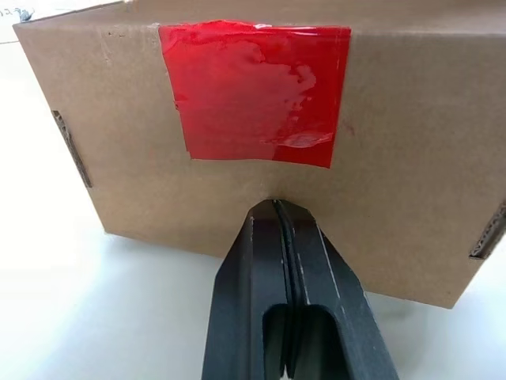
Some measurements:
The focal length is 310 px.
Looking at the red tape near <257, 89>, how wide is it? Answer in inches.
I'd estimate 1.6 inches.
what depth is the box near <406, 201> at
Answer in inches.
Close to 3.3 inches.
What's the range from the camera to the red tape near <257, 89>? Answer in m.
I'd say 0.072 metres.
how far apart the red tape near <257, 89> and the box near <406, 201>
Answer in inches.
Around 1.9 inches.
